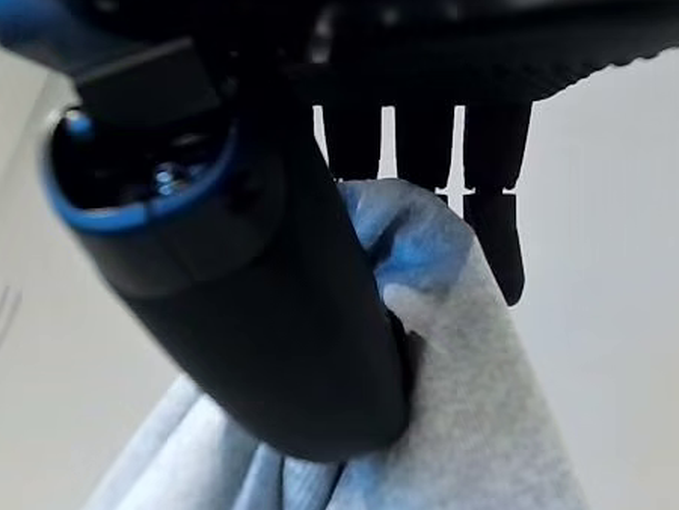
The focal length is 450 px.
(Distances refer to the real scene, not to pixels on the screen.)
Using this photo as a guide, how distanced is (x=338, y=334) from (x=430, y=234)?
3.1 cm

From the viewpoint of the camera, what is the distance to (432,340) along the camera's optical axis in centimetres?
7.4

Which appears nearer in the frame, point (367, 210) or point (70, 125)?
point (70, 125)

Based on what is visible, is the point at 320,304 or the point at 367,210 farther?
the point at 367,210

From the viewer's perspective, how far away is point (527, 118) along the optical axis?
0.121m

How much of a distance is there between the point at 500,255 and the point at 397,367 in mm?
70

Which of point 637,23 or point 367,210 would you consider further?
point 367,210

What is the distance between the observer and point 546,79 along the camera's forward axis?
6.7 cm

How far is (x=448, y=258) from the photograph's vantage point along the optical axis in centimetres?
8.0

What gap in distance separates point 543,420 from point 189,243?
5.8 centimetres

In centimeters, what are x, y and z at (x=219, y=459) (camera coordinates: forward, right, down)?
(7.3, -1.9, 3.2)

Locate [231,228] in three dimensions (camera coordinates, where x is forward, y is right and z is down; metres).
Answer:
(0.051, -0.012, -0.003)

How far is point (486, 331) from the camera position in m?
0.074

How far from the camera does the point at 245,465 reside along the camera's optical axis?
7.3 centimetres

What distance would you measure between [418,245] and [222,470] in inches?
1.94

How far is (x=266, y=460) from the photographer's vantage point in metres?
0.074

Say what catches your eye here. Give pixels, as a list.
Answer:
- grey cloth (465, 488)

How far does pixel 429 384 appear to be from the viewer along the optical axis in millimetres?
71
